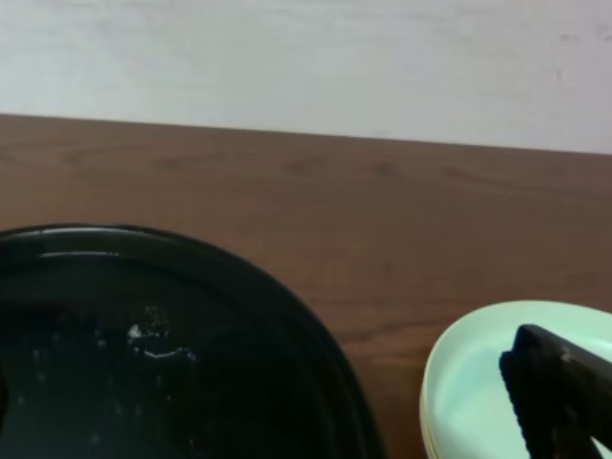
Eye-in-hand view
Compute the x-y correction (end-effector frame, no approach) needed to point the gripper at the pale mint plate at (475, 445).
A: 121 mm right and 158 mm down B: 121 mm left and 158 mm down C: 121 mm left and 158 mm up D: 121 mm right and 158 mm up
A
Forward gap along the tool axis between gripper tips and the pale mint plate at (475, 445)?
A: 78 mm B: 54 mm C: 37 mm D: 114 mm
D
